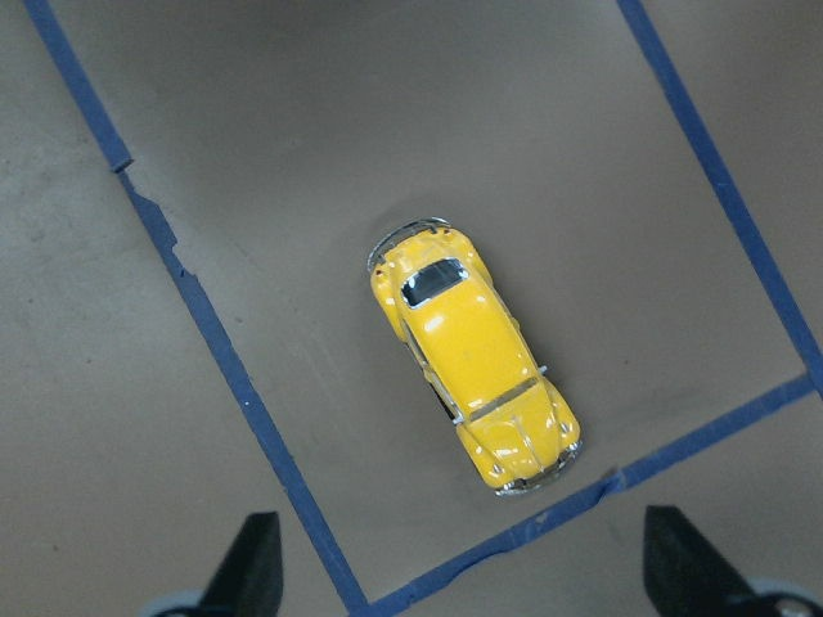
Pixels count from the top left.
Q: sideways move needed to align with the yellow beetle car seen at (x=518, y=429) (m)? Return JSON. Positive means right.
A: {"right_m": 0.03}
Q: Looking down the gripper's axis, how far ahead of the tips is the yellow beetle car seen at (x=518, y=429) (m)? Return JSON.
A: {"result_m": 0.09}
